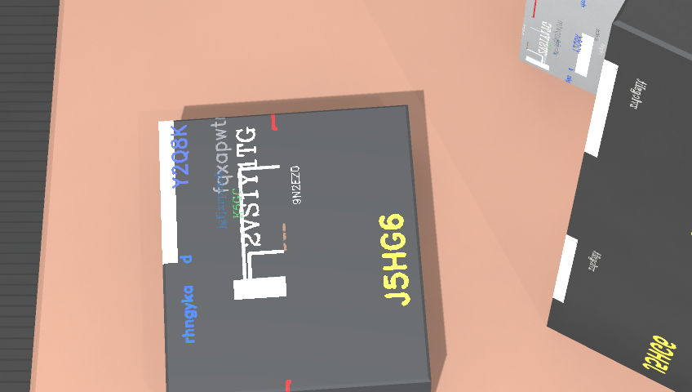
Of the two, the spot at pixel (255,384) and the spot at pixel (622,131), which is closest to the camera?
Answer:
The spot at pixel (622,131)
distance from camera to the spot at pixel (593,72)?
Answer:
58.2 centimeters
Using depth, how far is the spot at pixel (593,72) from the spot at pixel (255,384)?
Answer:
14.2 centimeters
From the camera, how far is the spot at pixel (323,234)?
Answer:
54.7 centimeters
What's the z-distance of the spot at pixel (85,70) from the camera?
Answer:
60.2 centimeters
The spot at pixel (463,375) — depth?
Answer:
56.0 centimeters
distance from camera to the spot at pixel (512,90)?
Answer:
59.6 centimeters
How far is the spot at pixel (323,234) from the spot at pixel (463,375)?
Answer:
5.9 centimeters
